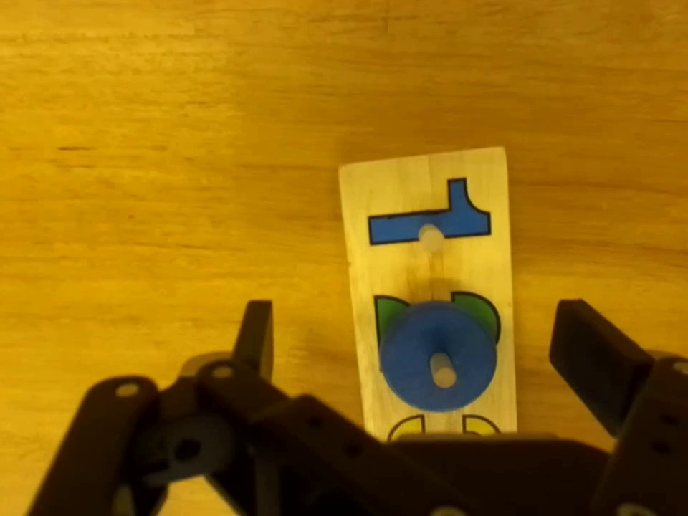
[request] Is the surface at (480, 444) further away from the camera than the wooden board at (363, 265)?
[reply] No.
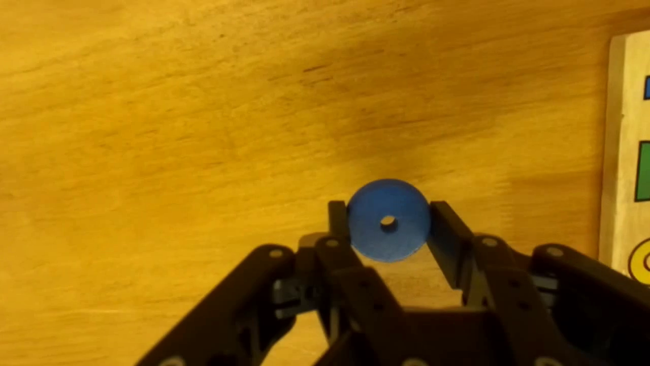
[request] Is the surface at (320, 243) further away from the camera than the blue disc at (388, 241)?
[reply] No.
